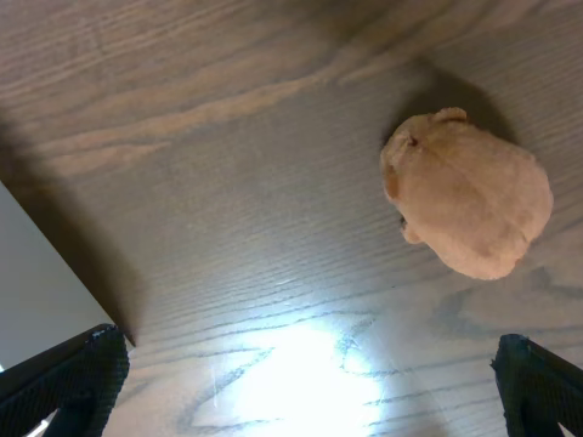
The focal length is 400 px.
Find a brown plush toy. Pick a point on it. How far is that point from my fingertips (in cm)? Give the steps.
Where the fingertips would meet: pixel (306, 361), depth ≈ 9.5 cm
Brown plush toy: pixel (465, 182), depth ≈ 22.0 cm
Forward = object depth − fingertip depth = 22.0 − 9.5 = 12.5 cm
Right of the fingertips ≈ 8.9 cm
Down from the fingertips ≈ -5.4 cm
Total distance = √(forward² + right² + down²) = √(12.5² + 8.9² + (-5.4)²) = 16.3 cm
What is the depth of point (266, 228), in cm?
31.2
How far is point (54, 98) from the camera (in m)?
0.316
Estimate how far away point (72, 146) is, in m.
0.318
